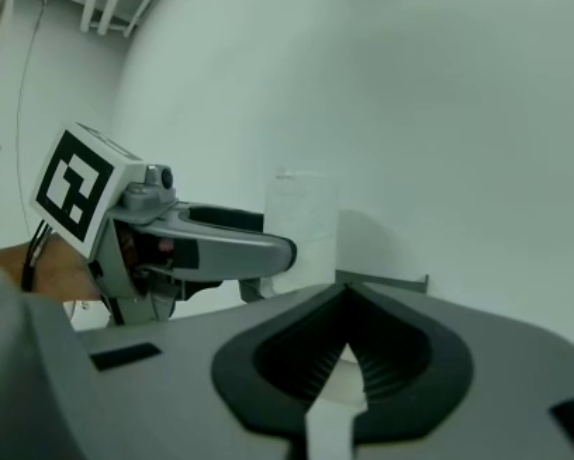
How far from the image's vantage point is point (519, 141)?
0.106 m

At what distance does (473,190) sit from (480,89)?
0.346ft

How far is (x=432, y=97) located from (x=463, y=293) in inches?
8.18

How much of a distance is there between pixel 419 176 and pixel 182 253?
0.213 metres

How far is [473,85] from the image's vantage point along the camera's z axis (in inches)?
4.76

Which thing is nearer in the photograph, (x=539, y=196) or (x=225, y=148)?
(x=539, y=196)

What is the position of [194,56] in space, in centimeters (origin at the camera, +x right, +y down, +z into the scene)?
(-27.5, -42.8, 45.0)

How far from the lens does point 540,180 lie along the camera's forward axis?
0.332 ft

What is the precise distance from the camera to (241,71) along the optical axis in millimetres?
329

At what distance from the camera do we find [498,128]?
117 mm

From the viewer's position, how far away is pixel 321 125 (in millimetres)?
241

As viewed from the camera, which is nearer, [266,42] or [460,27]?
[460,27]

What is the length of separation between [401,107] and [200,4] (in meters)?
0.770

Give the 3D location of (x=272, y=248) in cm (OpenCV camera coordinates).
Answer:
(-1.0, 1.2, 14.6)

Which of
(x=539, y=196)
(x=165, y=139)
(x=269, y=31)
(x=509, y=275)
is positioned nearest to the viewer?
(x=539, y=196)

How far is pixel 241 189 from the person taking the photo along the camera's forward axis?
0.352 m

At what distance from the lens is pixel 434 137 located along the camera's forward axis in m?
0.160

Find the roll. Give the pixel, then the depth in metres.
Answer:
[300,218], 0.161 metres
